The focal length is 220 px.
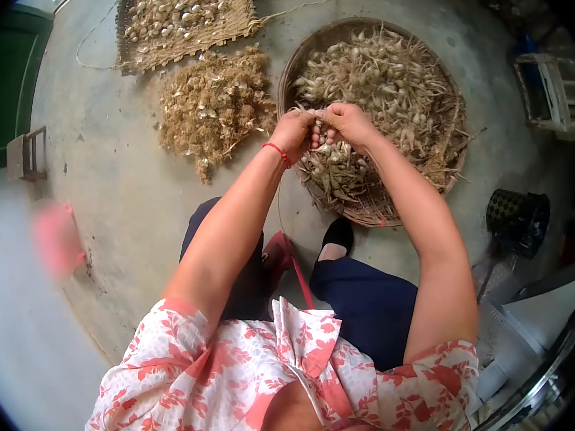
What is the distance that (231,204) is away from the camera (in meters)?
0.30

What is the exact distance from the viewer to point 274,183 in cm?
33.9

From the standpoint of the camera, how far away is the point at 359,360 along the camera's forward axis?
213 millimetres

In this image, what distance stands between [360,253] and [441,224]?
1.361ft

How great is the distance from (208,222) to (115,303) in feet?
2.64

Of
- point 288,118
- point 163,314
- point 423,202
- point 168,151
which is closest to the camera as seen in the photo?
point 163,314

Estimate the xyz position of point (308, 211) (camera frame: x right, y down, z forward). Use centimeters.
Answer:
(5.8, -1.1, 61.3)

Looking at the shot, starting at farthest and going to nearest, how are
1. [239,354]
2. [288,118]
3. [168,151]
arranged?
[168,151]
[288,118]
[239,354]

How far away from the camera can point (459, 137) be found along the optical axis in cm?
51.1

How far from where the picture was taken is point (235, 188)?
0.31 metres

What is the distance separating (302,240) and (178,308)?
1.459 ft

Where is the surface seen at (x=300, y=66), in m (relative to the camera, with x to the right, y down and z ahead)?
(0.036, -0.370, 0.458)

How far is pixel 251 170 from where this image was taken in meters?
0.32

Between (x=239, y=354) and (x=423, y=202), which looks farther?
(x=423, y=202)

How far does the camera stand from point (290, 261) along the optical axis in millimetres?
439

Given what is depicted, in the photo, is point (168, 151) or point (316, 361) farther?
point (168, 151)

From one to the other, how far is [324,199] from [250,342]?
1.208ft

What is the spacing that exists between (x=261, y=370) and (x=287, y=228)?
46.6 cm

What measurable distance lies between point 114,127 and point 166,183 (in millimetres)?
278

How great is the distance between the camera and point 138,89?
1.543 ft

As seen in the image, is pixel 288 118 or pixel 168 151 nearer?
pixel 288 118

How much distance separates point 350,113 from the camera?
34.5 cm

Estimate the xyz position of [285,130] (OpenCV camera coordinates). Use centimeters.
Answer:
(-0.2, -13.6, 33.8)
